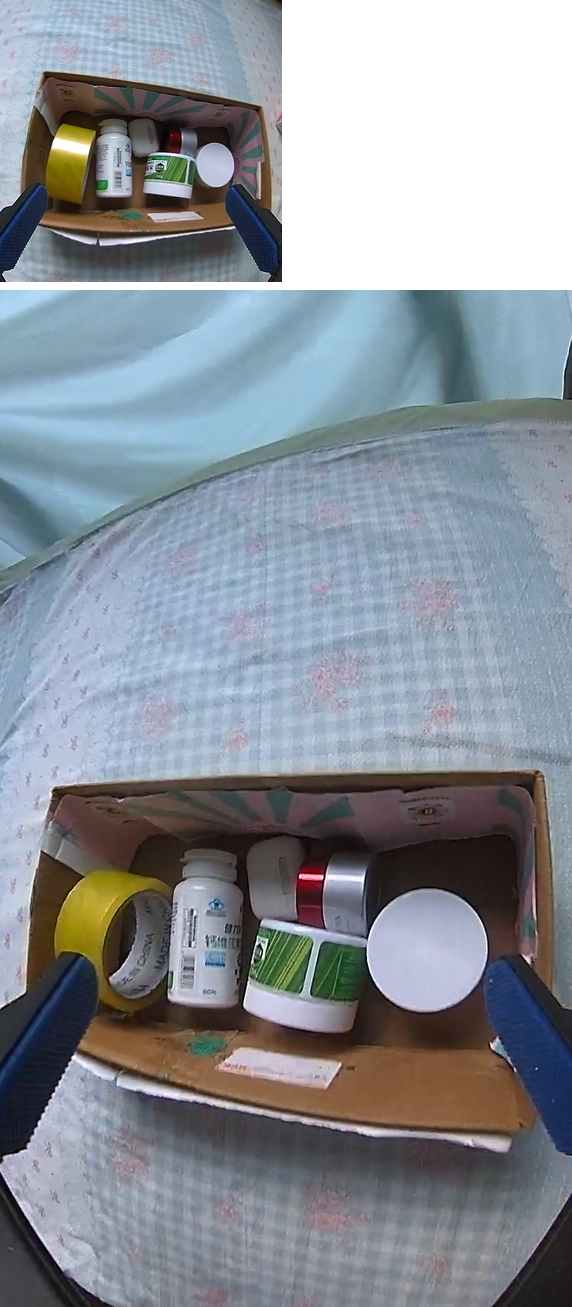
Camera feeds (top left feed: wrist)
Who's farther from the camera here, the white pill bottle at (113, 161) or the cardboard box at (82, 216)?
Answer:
the white pill bottle
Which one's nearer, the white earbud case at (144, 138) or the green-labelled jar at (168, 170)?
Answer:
the green-labelled jar
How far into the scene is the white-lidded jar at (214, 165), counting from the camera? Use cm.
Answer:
roughly 29.9 centimeters
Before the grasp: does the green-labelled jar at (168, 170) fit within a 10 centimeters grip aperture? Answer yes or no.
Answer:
yes
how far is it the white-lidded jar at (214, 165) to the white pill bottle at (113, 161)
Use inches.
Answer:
roughly 5.9 inches
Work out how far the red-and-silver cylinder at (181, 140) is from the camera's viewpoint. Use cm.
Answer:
roughly 29.4 centimeters
